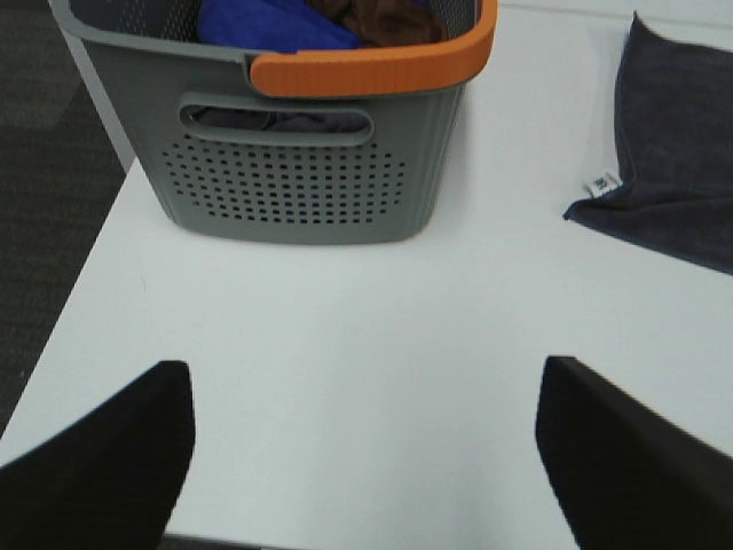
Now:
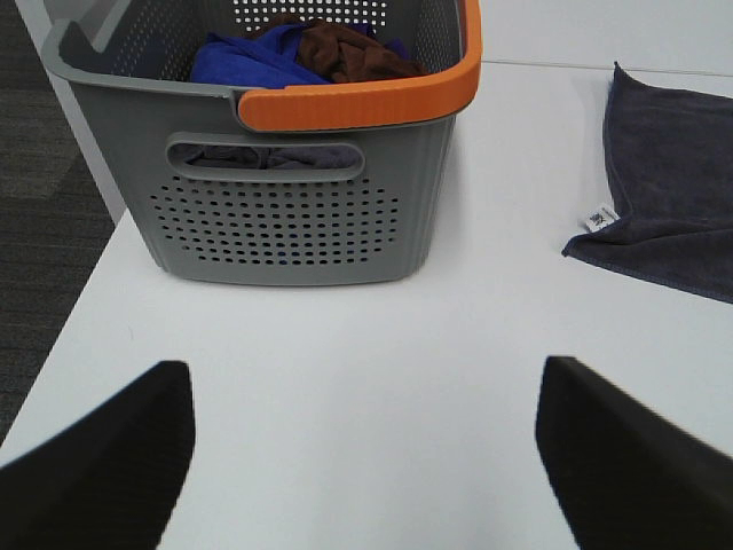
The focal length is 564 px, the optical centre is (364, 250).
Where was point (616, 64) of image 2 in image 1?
[635, 14]
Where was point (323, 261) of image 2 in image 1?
[329, 221]
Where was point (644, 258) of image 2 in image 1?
[644, 223]
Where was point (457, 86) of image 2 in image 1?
[468, 56]
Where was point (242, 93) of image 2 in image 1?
[253, 57]
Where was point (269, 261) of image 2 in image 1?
[277, 219]
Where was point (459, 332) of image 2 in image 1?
[459, 292]
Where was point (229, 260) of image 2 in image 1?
[238, 217]
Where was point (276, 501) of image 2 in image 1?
[282, 445]
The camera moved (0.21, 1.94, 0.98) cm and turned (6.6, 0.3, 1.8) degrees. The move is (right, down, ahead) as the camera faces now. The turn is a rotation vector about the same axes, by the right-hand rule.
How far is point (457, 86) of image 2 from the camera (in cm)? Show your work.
In image 1: (468, 56)
Lens distortion: small
Corrected for the turn = (468, 56) rotated by (-6.6, -0.3, -1.8) degrees = (457, 123)
Disparity in y = 123 - 86 = 37 px
Pixels from centre = 123 - 250 = -127 px
Depth = (focal length × move down - pixels from centre × move ahead) / disparity = (564 × 1.94 - (-127) × 0.98) / 37 = (1094.16 - (-124.46)) / 37 = 1218.62 / 37 = 32.9 cm
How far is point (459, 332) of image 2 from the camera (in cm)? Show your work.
In image 1: (459, 292)
Lens distortion: small
Corrected for the turn = (459, 292) rotated by (-6.6, -0.3, -1.8) degrees = (460, 355)
Disparity in y = 355 - 332 = 23 px
Pixels from centre = 355 - 250 = 105 px
Depth = (focal length × move down - pixels from centre × move ahead) / disparity = (564 × 1.94 - 105 × 0.98) / 23 = (1094.16 - 102.9) / 23 = 991.26 / 23 = 43.1 cm
